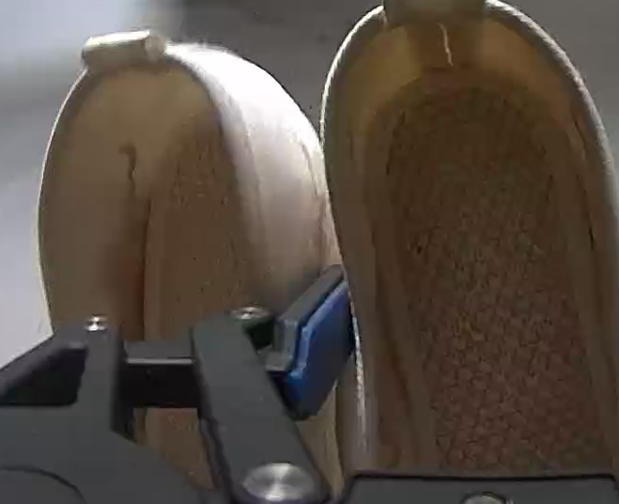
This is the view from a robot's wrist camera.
Question: closer one? the spot at pixel 39,2 / the spot at pixel 521,215
Answer: spot at pixel 521,215

Question: Estimate the camera's range to the spot at pixel 562,263. [m] A rough figure will do. Digits only.
Answer: 0.12

Question: what is distance of the spot at pixel 387,99 to the camera
[m] A rough figure will do. Digits only.
Answer: 0.12

Question: What's the length of the vector from the spot at pixel 521,215 to the spot at pixel 39,2 (m)? A rough figure will do. Digits only.
Answer: 0.31

Question: Is distance camera to the spot at pixel 432,273 smaller than 0.25 m? Answer yes or no.
Answer: Yes.

Question: Estimate the real-world distance between the spot at pixel 432,273 and the spot at pixel 562,263. [m] A rough figure will do. Digits only.
Answer: 0.02

